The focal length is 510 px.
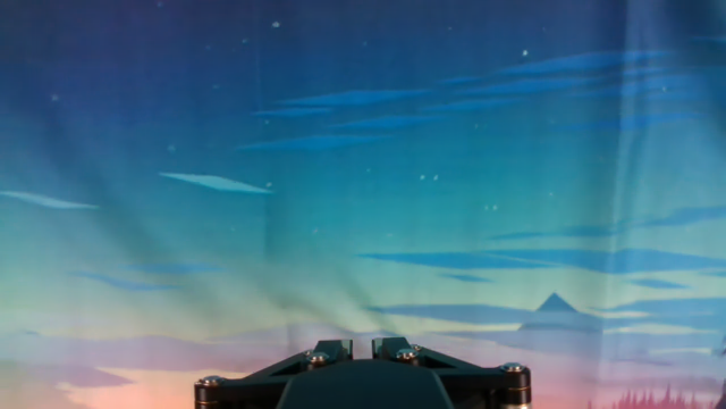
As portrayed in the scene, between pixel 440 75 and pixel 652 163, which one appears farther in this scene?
pixel 652 163

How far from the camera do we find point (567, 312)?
33.6cm

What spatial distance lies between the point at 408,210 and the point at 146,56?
173 mm

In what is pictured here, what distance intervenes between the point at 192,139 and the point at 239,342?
0.127 metres

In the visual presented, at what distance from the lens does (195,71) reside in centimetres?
28.8

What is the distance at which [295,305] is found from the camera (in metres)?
0.319

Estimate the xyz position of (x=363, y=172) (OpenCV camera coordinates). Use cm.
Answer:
(-0.2, -2.4, 30.8)

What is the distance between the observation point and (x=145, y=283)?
30.7 centimetres

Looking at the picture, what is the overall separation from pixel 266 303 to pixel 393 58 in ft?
0.544

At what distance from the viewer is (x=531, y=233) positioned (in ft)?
1.064

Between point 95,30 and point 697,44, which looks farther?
point 697,44

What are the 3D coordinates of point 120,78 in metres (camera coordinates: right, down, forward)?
(-0.137, -0.073, 0.285)

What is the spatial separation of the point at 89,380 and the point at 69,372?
0.48 inches

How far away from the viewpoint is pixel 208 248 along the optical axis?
307 millimetres

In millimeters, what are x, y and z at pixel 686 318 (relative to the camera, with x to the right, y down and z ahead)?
(214, 72, 345)

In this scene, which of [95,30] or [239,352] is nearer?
[95,30]

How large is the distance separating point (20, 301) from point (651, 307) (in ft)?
1.296

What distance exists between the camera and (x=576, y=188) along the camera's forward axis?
0.321 metres

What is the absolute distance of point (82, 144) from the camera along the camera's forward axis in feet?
0.951

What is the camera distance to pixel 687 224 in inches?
13.05

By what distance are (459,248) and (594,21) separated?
0.511 feet
